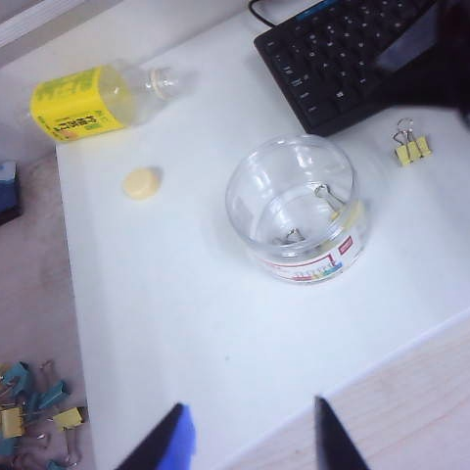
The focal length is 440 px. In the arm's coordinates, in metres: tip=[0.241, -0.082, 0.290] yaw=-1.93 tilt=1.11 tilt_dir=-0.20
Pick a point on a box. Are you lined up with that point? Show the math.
Box: pixel (297, 206)
Where the gripper would land if it went straight down: below the picture
Error right in the picture ≈ -0.056 m
Error up in the picture ≈ 0.217 m
Picture right, in the arm's axes = (cos(yaw), sin(yaw)) = (cos(-1.93), sin(-1.93)) = (-0.352, -0.936)
Picture up, in the arm's axes = (-sin(yaw), cos(yaw)) = (0.936, -0.352)
Move = error right × picture right + error up × picture up = -0.056 × (-0.352, -0.936) + 0.217 × (0.936, -0.352) = (0.223, -0.024) m
New position = tip + move = (0.241, -0.082) + (0.223, -0.024) = (0.464, -0.106) m
Length of the move = √(0.223² + (-0.024)²) = 0.224 m
Lined up (within 0.02 m)? 0.224 ≥ 0.02, so no
